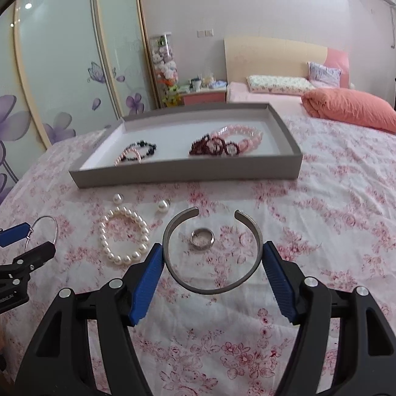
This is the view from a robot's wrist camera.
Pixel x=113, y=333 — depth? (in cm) Close to 4.9 centimeters.
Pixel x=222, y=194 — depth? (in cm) Close to 20.4 centimeters.
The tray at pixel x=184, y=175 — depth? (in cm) Close to 22.0 centimeters.
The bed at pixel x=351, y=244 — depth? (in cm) Close to 13.0 centimeters.
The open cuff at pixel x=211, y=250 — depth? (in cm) Close to 15.8 centimeters.
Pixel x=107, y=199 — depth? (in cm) Close to 23.0 centimeters.
